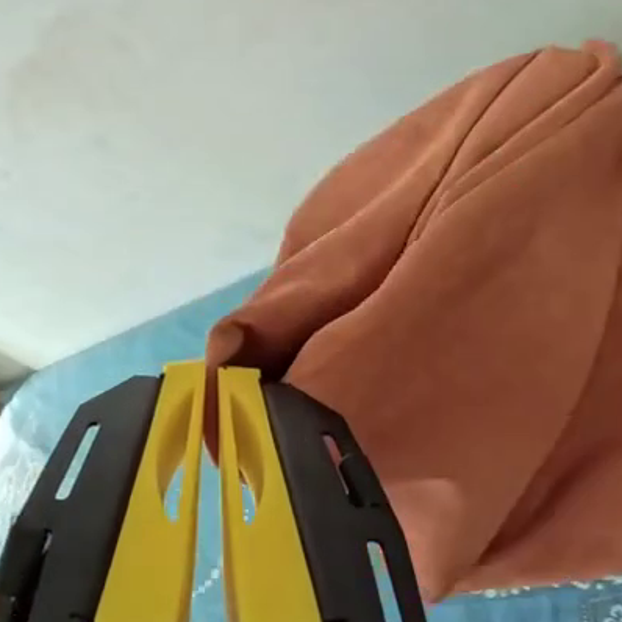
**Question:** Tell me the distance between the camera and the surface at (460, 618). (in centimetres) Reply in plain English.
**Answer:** The surface at (460, 618) sits about 46.3 centimetres away.

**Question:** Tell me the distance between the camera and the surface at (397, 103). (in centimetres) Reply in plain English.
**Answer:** The surface at (397, 103) sits about 64.5 centimetres away.

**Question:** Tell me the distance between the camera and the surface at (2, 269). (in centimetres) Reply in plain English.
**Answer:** The surface at (2, 269) sits about 84.8 centimetres away.

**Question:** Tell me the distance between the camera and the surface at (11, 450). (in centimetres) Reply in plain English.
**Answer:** The surface at (11, 450) sits about 110.3 centimetres away.

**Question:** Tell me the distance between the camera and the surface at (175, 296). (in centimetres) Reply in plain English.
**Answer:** The surface at (175, 296) sits about 98.5 centimetres away.

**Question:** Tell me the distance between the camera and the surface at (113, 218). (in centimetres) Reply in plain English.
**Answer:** The surface at (113, 218) sits about 78.1 centimetres away.

